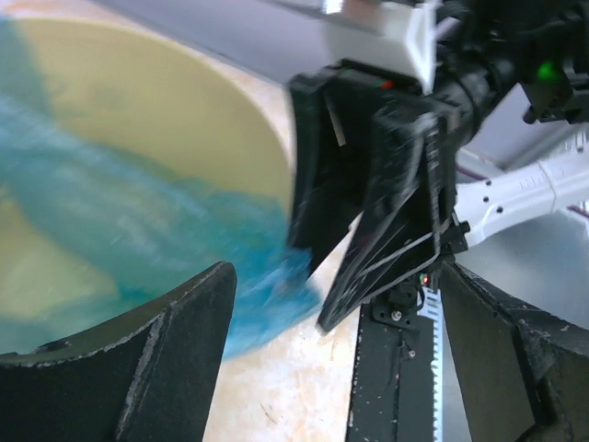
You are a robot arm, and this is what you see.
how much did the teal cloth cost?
the photo can't tell you what the teal cloth cost.

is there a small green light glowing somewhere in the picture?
yes, near the top right

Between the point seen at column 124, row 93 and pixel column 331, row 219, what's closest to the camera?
Pixel column 331, row 219.

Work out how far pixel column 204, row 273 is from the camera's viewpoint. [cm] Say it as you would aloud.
Fourteen centimetres.

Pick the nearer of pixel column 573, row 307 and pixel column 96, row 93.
Pixel column 96, row 93.

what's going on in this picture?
a black robot gripper is at a bit of teal, cloth-like material that lies across a big, rounded yellowish surface, with a white robot arm part behind it and two dark fingers at the bottom edge.

